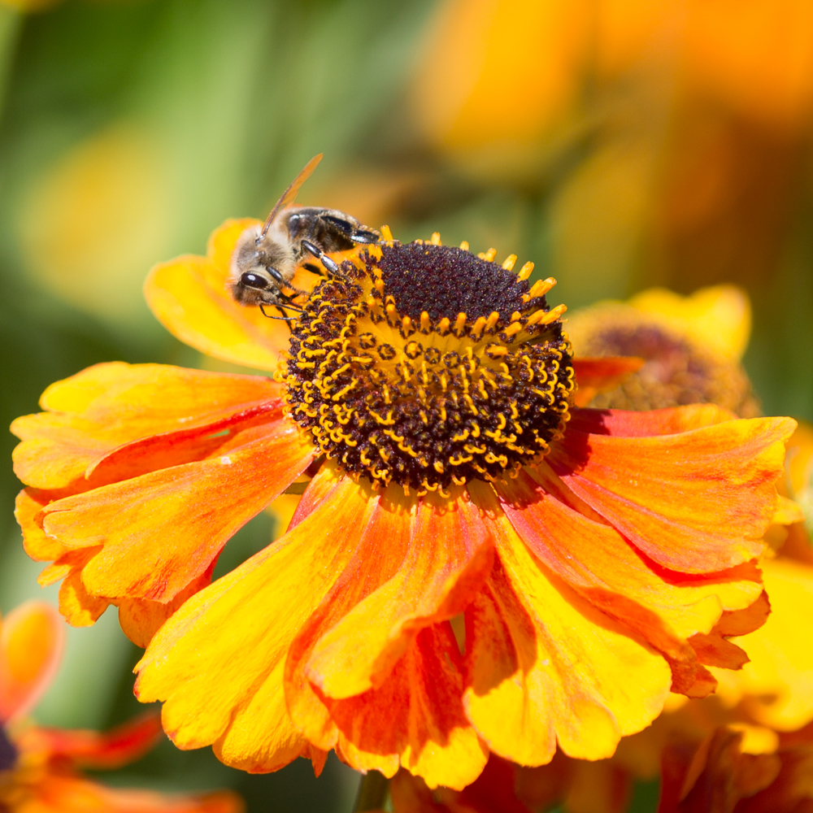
Q1. Guess the length of the red-streaked petal at (250,639). In centimeters, please. Answer in JSON.
A1. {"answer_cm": 2.0}

Q2. Width across the flower disc at (428,366), please. In centimeters, please. Answer in JSON.
A2. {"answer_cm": 2.0}

Q3. How far off is the red-streaked petal at (250,639) from the flower disc at (428,366), in centimeters? Answer in JSON.
A3. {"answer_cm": 2.3}

Q4. How wide is the red-streaked petal at (250,639) from the gripper's point of view, in centimeters? Answer in JSON.
A4. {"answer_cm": 1.2}

